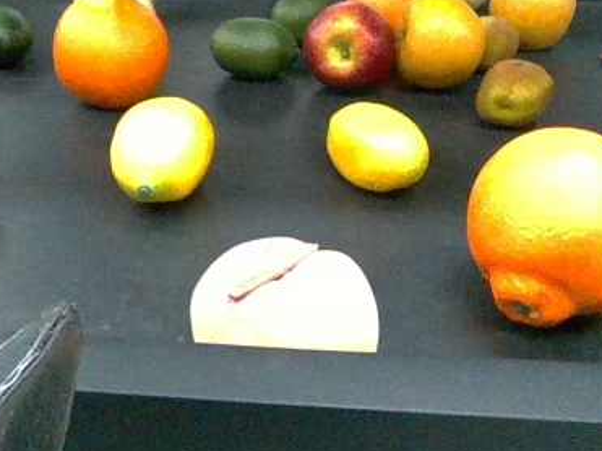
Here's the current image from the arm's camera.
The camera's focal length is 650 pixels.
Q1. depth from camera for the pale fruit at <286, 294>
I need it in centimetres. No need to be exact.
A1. 30 cm

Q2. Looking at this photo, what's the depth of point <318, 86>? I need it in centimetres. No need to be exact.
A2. 60 cm

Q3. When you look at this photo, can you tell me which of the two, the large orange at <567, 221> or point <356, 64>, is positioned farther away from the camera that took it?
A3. point <356, 64>

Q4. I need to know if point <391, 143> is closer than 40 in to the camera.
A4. yep

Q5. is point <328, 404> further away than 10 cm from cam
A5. yep

